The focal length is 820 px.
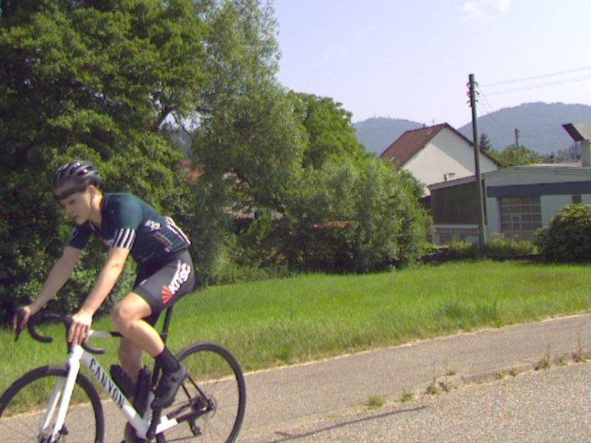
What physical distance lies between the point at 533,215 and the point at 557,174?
3679 millimetres

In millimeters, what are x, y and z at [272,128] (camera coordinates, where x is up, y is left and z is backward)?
(3981, 1076, -36332)

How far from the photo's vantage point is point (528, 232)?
5285 cm

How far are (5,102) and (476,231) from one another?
1566 inches

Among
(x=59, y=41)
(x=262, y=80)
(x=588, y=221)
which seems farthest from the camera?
(x=588, y=221)

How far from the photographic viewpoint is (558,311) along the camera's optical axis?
10486mm

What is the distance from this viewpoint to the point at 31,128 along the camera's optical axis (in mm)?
22503

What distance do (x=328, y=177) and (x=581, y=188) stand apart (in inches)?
567

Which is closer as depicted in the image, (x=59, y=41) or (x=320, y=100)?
(x=59, y=41)

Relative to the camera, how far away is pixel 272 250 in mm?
44892

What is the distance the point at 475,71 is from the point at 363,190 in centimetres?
965

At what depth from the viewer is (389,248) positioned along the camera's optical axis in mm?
44684

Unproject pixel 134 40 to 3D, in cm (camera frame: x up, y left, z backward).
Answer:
(553, 513, -2528)

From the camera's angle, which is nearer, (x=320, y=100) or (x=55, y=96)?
(x=55, y=96)

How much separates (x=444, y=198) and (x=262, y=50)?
24992mm

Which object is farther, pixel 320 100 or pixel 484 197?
pixel 320 100

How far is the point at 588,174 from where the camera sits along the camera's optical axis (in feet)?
157

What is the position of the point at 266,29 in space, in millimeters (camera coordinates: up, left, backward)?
(9325, 1501, -40956)

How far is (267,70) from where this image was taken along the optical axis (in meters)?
38.1

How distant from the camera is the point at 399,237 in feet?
150

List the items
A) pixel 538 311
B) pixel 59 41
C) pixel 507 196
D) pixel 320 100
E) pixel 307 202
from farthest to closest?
pixel 320 100
pixel 507 196
pixel 307 202
pixel 59 41
pixel 538 311

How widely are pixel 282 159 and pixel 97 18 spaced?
541 inches

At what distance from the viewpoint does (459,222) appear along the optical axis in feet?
191
